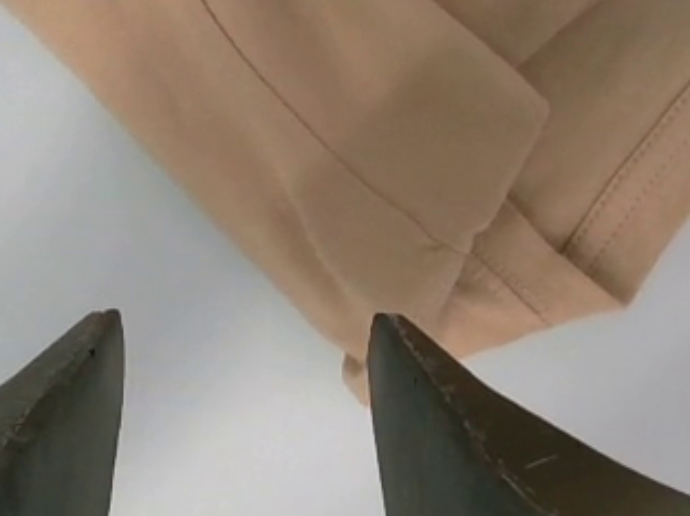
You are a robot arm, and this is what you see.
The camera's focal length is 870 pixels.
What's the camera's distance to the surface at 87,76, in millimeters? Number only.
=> 234
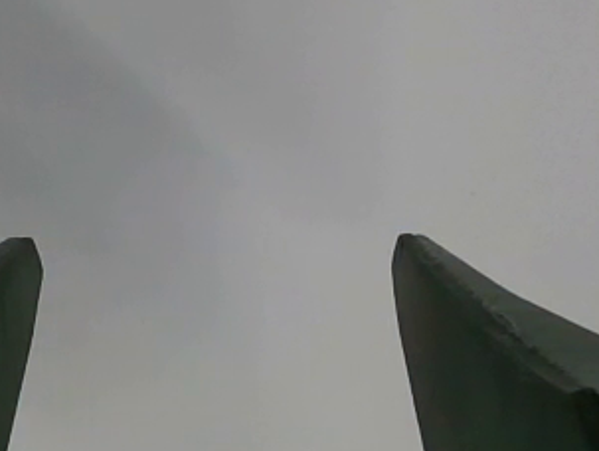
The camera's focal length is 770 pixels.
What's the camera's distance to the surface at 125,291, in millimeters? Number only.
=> 265
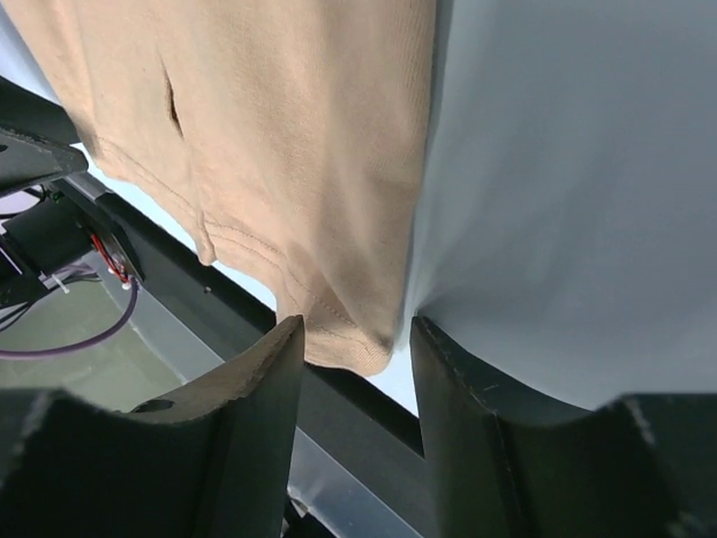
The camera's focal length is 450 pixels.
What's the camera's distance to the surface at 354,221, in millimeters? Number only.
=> 134
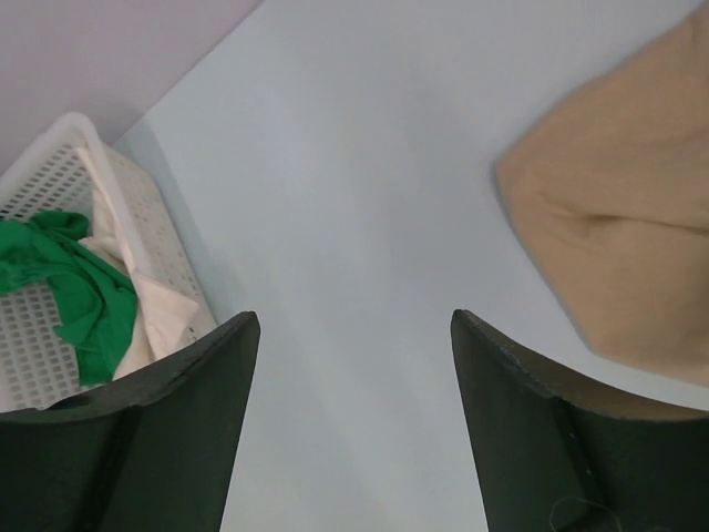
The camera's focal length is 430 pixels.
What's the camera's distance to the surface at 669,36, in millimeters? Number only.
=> 321
